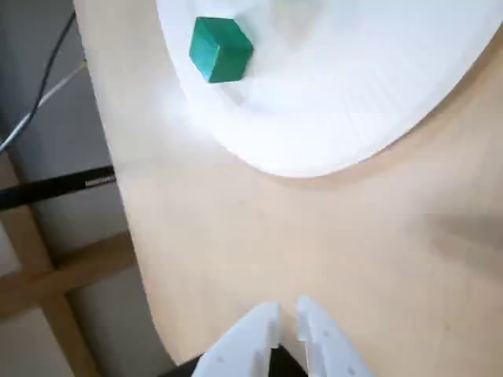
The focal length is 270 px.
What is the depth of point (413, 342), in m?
0.11
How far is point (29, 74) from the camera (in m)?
0.61
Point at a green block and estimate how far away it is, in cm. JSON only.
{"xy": [221, 47], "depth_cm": 12.2}
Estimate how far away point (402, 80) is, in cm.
8.2
